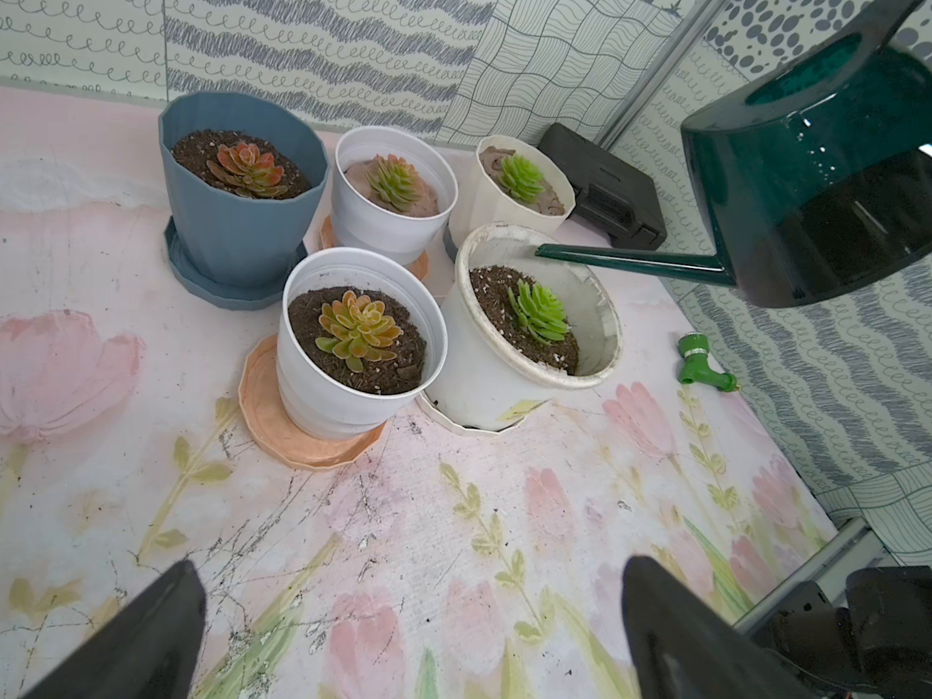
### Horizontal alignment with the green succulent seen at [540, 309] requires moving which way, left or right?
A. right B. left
A. right

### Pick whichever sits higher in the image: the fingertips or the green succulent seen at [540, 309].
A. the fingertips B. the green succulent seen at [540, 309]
B. the green succulent seen at [540, 309]

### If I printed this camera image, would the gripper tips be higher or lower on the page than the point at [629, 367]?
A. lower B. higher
A. lower

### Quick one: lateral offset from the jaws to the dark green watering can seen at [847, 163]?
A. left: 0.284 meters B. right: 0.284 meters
B. right: 0.284 meters

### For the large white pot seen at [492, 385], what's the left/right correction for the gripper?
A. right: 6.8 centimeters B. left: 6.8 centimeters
A. right: 6.8 centimeters

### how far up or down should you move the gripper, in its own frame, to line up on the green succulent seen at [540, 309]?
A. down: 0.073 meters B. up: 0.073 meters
A. down: 0.073 meters

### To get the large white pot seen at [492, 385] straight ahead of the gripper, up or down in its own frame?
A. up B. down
B. down

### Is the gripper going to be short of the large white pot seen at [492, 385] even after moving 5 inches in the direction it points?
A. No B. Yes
B. Yes

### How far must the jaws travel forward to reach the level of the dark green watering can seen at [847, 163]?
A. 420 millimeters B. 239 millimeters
B. 239 millimeters

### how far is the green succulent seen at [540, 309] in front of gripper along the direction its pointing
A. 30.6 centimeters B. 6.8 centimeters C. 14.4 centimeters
A. 30.6 centimeters

